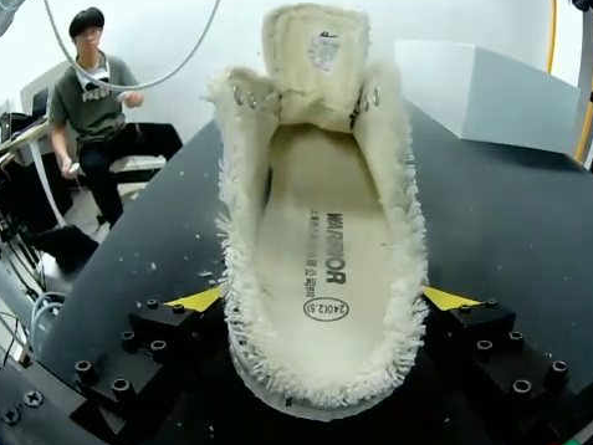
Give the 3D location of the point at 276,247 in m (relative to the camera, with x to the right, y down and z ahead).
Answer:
(-0.010, 0.012, 0.127)

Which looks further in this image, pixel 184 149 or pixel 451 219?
pixel 184 149

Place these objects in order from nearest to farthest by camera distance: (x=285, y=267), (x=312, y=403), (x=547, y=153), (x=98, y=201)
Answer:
1. (x=312, y=403)
2. (x=285, y=267)
3. (x=547, y=153)
4. (x=98, y=201)

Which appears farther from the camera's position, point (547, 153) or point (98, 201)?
point (98, 201)

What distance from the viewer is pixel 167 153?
46.81 inches

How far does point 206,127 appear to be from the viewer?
363 mm

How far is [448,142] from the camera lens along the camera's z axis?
300 mm

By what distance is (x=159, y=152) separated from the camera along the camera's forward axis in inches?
46.02

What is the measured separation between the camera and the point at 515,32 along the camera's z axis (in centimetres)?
89.3

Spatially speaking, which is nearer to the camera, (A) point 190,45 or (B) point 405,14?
(B) point 405,14

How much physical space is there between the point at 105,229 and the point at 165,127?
74.4cm

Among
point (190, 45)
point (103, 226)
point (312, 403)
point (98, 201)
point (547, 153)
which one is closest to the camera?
point (312, 403)

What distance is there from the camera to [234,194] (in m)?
0.100

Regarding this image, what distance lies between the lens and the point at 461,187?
0.209 m

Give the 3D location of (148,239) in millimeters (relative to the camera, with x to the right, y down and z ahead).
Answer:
(-105, 14, 166)

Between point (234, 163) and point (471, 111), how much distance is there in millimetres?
353

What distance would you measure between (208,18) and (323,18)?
1446 mm

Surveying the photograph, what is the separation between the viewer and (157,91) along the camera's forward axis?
1.313m

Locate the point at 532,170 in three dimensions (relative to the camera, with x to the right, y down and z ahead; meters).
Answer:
(0.309, -0.060, 0.237)

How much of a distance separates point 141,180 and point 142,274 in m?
1.936

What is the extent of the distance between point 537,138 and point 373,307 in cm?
46.0

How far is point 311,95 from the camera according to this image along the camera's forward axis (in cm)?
16.0

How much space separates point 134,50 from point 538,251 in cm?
187.5
